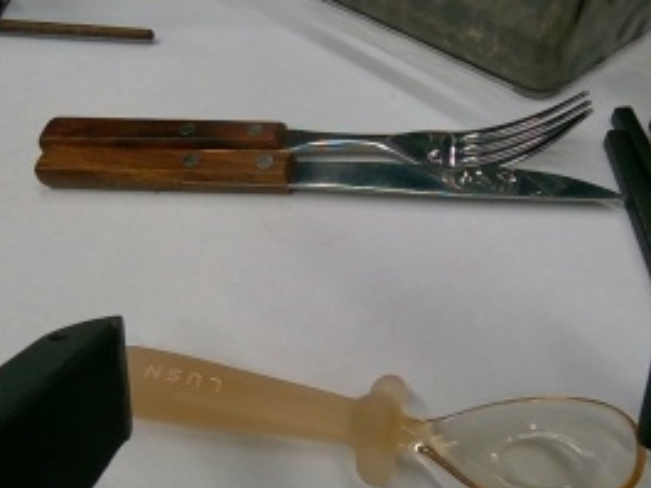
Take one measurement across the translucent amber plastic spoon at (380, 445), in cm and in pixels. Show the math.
Real size ≈ 2.8 cm
Edge pixels: (376, 487), (389, 377)
Size in pixels = √((389 - 376)² + (487 - 377)²) = 111 px
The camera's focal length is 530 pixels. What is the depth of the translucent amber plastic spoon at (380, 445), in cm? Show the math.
Depth = focal length · real size / size in pixels = 530 · 2.8 / 111 = 13.4 cm
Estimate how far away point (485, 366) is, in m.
0.139
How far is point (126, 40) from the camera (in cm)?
26.8
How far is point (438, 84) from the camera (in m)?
0.217
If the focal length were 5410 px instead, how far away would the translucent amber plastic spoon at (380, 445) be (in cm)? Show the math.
Depth = focal length · real size / size in pixels = 5410 · 2.8 / 111 = 136.5 cm
